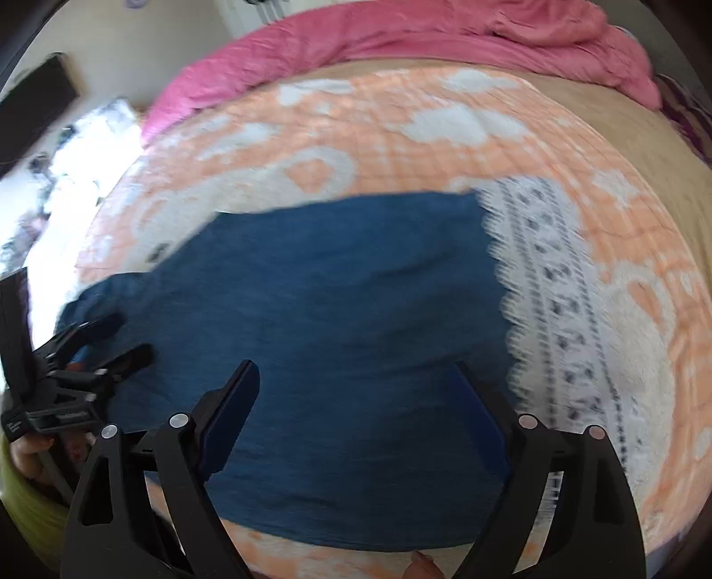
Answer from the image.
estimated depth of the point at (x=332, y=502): 10.3 cm.
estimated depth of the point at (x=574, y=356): 9.8 cm.
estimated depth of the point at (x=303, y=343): 14.8 cm.
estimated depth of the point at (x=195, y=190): 31.2 cm.
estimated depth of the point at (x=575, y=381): 9.3 cm.
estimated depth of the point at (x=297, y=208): 21.1 cm.
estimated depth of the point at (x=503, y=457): 5.8 cm.
